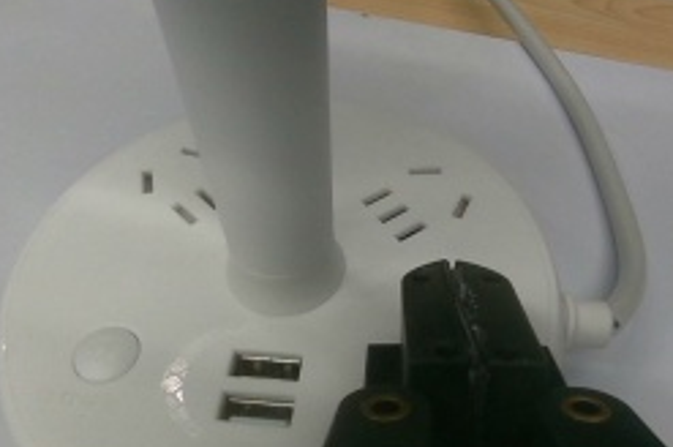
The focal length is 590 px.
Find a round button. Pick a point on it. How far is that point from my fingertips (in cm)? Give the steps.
Where the fingertips would meet: pixel (438, 320), depth: about 11.2 cm
Round button: pixel (107, 355), depth: about 11.5 cm
Forward = object depth - fingertip depth = 11.5 - 11.2 = 0.3 cm
Right of the fingertips: about -6.4 cm
Down from the fingertips: about 0.7 cm
Distance = sqrt(forward^2 + right^2 + down^2) = sqrt(0.3^2 + (-6.4)^2 + 0.7^2) = 6.4 cm
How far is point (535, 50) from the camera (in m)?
0.228
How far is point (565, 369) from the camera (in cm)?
15.1
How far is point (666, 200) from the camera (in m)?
0.189
